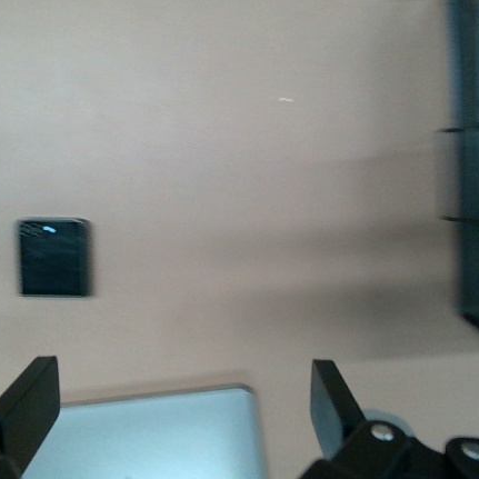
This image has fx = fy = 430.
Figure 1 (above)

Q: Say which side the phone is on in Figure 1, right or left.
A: left
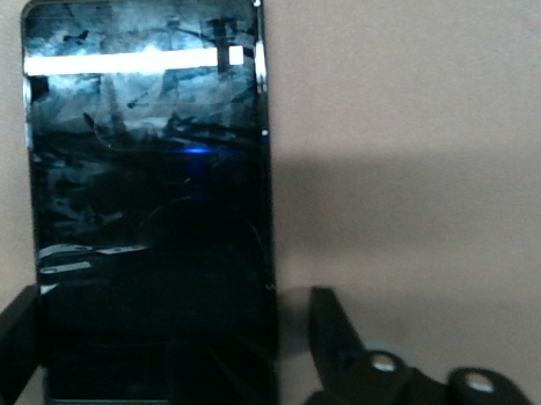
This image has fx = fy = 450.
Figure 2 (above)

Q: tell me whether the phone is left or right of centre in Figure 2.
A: left
